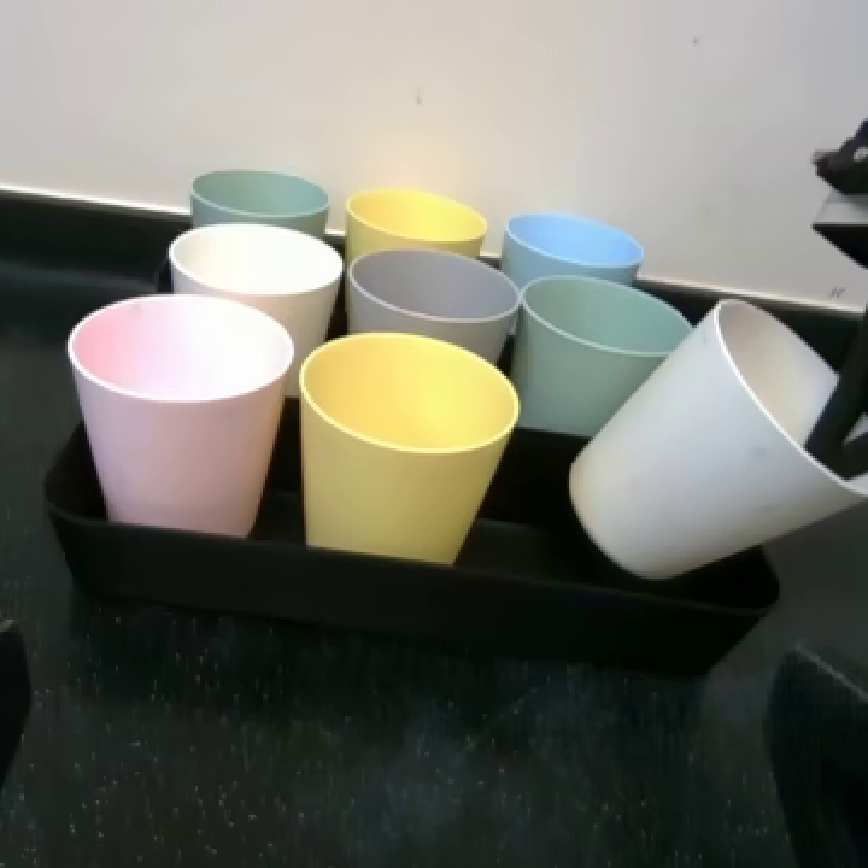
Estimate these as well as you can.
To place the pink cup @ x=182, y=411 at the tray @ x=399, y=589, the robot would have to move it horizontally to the right in the image.
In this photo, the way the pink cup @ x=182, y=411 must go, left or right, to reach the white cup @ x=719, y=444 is right.
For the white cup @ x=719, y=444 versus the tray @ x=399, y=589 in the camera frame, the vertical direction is up.
